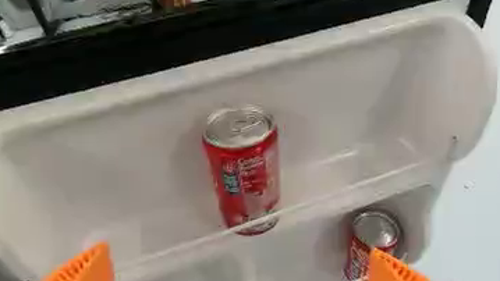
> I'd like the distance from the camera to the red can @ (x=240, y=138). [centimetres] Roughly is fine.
I'd say 23 cm.
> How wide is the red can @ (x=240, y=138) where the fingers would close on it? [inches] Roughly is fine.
Somewhere near 2 in.
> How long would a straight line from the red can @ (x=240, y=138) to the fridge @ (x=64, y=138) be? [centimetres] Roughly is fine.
Somewhere around 12 cm.
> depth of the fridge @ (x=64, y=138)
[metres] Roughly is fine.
About 0.23 m from the camera.
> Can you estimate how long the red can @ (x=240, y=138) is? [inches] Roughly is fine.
Around 4 in, longest side.
